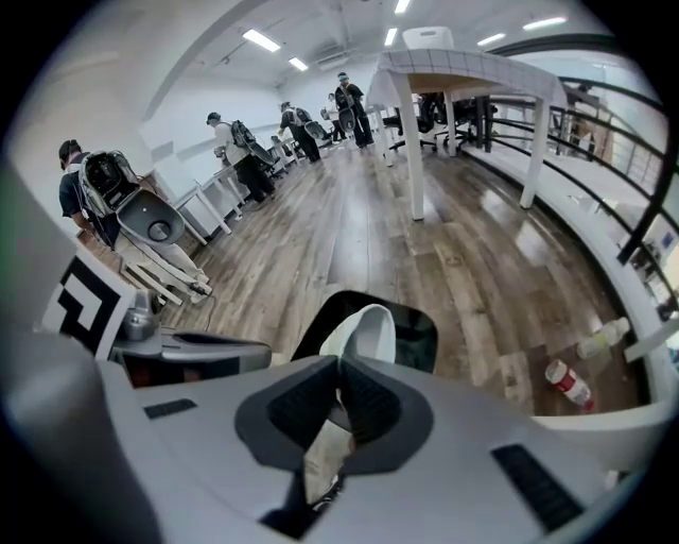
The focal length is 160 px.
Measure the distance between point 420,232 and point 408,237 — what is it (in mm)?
68

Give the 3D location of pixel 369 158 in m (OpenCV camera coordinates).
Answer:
(0.391, -1.609, 1.928)

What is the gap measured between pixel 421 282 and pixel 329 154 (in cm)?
394.6

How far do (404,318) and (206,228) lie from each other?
2.935m

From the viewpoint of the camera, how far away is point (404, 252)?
2.247 ft

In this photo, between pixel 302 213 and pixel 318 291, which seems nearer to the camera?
pixel 318 291

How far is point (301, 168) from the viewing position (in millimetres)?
3124

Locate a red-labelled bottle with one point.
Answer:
(569, 381)

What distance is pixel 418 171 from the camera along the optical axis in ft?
1.972

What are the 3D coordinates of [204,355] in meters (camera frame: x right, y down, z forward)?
(-0.091, 0.053, 0.081)

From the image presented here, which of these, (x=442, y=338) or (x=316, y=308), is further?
(x=316, y=308)

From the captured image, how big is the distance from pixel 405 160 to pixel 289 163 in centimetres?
433.8

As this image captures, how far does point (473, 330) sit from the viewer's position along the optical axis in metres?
0.395

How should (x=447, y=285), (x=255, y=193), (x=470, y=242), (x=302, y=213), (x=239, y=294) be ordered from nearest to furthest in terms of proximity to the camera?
(x=447, y=285) < (x=470, y=242) < (x=239, y=294) < (x=302, y=213) < (x=255, y=193)

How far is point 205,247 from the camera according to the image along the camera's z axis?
206.1 centimetres

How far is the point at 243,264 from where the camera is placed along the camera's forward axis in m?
1.151

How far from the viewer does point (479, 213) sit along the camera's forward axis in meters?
0.680

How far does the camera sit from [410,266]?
63.0 centimetres

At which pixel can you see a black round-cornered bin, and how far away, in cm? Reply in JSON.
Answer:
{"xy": [419, 332], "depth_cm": 26.9}
